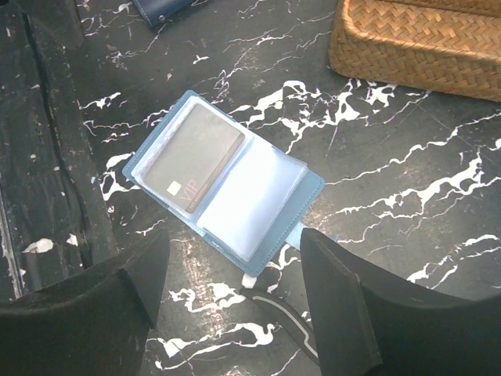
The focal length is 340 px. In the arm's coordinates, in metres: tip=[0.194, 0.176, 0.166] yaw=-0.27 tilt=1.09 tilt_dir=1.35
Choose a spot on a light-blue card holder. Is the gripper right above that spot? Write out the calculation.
Light-blue card holder: pixel (246, 217)
Where the gripper would land: (243, 247)
Offset right in the picture ≈ 0.003 m
Offset up in the picture ≈ 0.025 m
Picture right, in the arm's axes = (cos(yaw), sin(yaw)) = (cos(-0.27), sin(-0.27)) = (0.964, -0.267)
Picture up, in the arm's axes = (-sin(yaw), cos(yaw)) = (0.267, 0.964)
Move = offset right × picture right + offset up × picture up = 0.003 × (0.964, -0.267) + 0.025 × (0.267, 0.964) = (0.010, 0.023) m
Goal = tip + move = (0.194, 0.176) + (0.010, 0.023) = (0.204, 0.199) m
Distance to move = √(0.010² + 0.023²) = 0.025 m
Lined up (within 0.02 m)? 0.025 ≥ 0.02, so no
